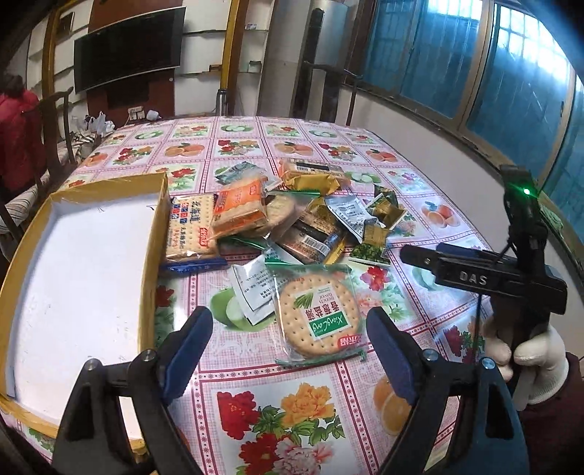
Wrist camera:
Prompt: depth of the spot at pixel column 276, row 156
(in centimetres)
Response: The spot at pixel column 276, row 156 sits about 42 centimetres away.

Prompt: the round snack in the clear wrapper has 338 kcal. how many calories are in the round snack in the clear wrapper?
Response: the round snack has 338 kcal.

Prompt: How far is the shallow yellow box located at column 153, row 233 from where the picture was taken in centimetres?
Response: Approximately 19 centimetres.

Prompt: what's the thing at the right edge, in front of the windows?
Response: it's a black robot arm with some white parts.

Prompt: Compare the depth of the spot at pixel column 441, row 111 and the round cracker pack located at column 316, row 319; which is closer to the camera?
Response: The round cracker pack located at column 316, row 319, I think.

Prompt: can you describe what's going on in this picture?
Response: a bunch of packaged snacks is piled on a table with a flowery cloth, next to an empty tray. black gripper fingers poke in from the bottom, and another black robot arm reaches in from the right. there are chairs, a dark screen and big windows in the background.

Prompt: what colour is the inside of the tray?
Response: white

